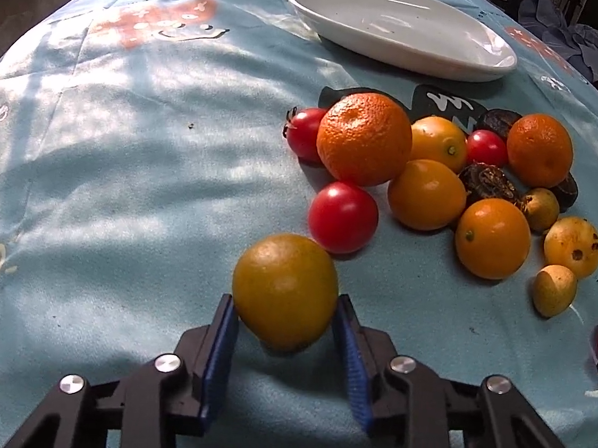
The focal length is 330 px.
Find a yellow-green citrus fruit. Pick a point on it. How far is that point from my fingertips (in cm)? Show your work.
Where the fingertips would meet: at (283, 304), depth ≈ 13.1 cm
Yellow-green citrus fruit: at (284, 289), depth ≈ 10.2 cm
Forward = object depth - fingertip depth = 10.2 - 13.1 = -2.9 cm
Right of the fingertips ≈ 0.0 cm
Down from the fingertips ≈ -1.3 cm
Distance = √(forward² + right² + down²) = √((-2.9)² + 0.0² + (-1.3)²) = 3.2 cm
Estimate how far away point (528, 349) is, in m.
0.115
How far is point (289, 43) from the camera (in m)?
0.264
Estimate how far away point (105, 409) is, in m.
0.062
